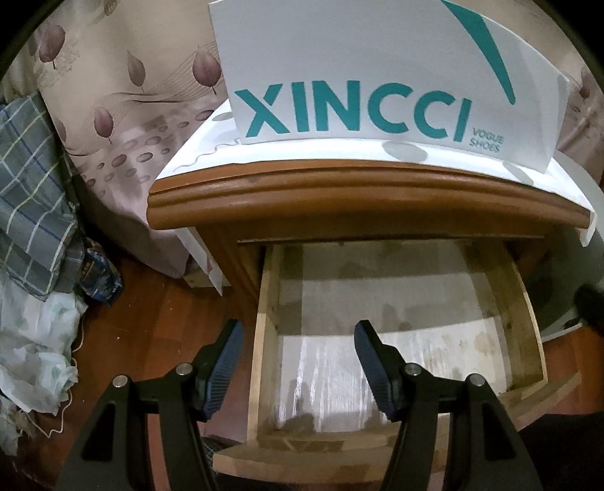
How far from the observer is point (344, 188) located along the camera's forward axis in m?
0.123

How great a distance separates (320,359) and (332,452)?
0.417 feet

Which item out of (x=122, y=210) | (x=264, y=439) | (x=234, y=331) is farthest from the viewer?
(x=122, y=210)

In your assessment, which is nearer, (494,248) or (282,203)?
(282,203)

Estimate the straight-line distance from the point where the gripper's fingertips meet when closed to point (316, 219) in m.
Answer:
0.082

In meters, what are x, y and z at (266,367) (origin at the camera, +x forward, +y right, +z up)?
(0.223, -0.033, -0.112)

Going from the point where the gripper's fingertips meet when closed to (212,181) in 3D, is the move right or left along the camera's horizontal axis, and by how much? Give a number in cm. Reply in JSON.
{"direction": "left", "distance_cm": 5.3}

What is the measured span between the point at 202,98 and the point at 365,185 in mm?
462

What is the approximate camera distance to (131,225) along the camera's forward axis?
0.501m

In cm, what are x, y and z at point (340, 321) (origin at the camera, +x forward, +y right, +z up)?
(29.2, 5.6, -8.0)

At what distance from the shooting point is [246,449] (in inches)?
6.09

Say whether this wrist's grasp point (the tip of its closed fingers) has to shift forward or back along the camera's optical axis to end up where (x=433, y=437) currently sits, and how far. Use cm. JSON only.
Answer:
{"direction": "back", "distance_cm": 8.9}

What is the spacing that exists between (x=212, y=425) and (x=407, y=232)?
1.850 feet

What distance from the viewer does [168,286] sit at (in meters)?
0.669

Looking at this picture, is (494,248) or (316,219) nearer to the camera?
(316,219)

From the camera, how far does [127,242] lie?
60.3 centimetres

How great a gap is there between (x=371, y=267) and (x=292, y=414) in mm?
231

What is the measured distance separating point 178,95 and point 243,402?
27.30 inches

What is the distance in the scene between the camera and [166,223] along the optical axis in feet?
0.462

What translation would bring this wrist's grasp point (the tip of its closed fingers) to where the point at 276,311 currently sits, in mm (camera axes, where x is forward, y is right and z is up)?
(158, -27, -31)

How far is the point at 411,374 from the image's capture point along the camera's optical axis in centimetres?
6.9

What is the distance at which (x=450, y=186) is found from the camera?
0.114 metres

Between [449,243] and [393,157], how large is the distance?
30.0cm

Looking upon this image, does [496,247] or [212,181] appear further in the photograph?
[496,247]

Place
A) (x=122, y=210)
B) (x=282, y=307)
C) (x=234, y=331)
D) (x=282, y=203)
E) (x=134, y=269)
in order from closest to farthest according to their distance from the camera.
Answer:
(x=234, y=331) → (x=282, y=203) → (x=282, y=307) → (x=122, y=210) → (x=134, y=269)

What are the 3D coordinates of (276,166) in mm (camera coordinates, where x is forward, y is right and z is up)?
(126, -12, 54)

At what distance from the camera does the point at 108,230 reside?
1.966ft
